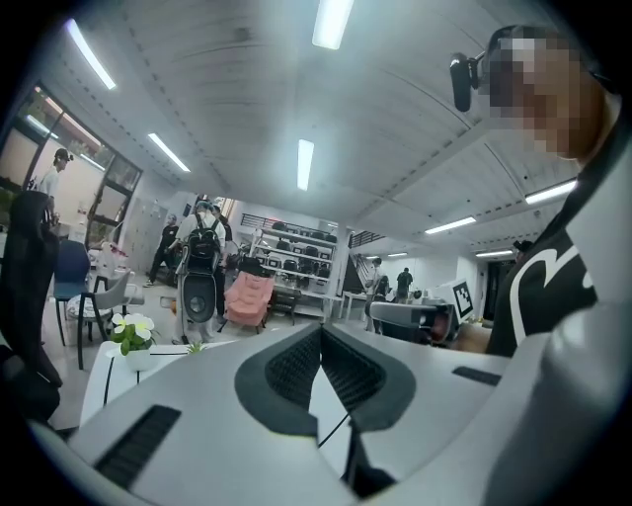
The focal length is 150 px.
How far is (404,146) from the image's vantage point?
1.591 metres

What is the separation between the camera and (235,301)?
196.7 cm

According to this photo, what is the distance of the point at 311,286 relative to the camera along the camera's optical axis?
12.394ft

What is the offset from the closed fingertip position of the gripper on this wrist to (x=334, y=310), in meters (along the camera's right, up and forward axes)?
(0.443, -1.628, 3.986)

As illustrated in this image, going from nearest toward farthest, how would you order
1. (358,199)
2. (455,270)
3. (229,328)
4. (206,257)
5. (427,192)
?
(206,257) < (229,328) < (427,192) < (358,199) < (455,270)

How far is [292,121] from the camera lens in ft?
5.098

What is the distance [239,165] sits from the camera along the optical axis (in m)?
2.625

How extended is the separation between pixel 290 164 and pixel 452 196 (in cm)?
304.1

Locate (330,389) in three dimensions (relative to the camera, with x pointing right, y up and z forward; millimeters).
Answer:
(36, -417, 355)

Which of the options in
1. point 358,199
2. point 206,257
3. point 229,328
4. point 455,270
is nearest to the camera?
point 206,257

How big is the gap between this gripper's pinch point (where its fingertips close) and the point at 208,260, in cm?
161.3

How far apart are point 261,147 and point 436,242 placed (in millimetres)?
5737

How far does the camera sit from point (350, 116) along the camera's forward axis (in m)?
1.368

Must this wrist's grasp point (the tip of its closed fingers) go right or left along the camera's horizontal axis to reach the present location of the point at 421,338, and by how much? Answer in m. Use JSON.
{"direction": "right", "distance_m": 0.156}

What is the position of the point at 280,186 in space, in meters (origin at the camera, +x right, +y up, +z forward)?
(-0.880, 1.547, 3.278)

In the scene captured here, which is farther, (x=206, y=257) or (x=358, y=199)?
(x=358, y=199)

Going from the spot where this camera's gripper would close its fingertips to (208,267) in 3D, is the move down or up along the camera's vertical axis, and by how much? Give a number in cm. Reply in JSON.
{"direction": "down", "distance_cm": 10.0}

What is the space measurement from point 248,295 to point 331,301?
219.6 centimetres

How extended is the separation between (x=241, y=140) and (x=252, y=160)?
0.510 meters

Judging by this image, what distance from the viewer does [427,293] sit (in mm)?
238

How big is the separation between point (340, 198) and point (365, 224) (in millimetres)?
1332

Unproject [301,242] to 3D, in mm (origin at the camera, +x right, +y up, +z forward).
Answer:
(-443, 252, 3901)

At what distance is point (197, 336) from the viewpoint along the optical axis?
143.2 cm

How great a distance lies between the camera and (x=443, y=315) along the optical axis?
174 millimetres

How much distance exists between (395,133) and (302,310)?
12.351 ft

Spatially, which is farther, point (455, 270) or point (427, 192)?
point (455, 270)

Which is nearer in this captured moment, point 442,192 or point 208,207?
point 208,207
